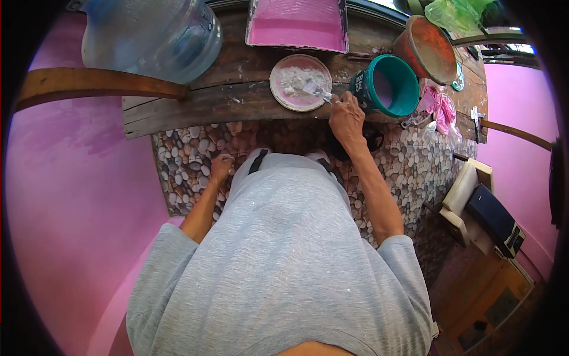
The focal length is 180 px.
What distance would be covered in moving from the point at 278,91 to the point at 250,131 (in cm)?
77.0

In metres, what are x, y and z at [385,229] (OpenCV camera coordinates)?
(0.210, 0.099, 0.336)

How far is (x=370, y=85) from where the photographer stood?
1.153 ft

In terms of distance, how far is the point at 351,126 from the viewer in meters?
0.349

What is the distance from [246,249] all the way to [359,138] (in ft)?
1.004

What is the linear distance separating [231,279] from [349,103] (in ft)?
1.227

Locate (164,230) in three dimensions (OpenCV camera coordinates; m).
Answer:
(-0.199, 0.080, 0.243)

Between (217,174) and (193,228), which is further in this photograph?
(217,174)

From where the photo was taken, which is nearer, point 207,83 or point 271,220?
point 271,220

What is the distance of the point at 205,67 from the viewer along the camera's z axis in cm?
41.0

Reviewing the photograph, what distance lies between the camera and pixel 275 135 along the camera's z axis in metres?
1.262

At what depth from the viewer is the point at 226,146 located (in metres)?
1.241

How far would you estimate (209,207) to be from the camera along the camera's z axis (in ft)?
1.382

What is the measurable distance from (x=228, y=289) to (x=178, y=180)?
143.5cm

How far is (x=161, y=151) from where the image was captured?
4.026 feet

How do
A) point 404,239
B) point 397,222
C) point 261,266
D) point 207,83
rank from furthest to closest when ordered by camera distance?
point 207,83 → point 397,222 → point 404,239 → point 261,266

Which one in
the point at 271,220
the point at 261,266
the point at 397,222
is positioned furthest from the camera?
the point at 397,222

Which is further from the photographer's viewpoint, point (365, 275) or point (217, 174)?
point (217, 174)

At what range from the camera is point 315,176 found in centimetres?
34.5

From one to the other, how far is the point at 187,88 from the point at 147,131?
24.1 centimetres

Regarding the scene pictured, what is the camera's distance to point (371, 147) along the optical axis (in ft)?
3.628

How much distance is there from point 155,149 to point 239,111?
3.834 ft

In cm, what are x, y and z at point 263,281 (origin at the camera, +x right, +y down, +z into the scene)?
(-2.2, 10.0, 16.4)
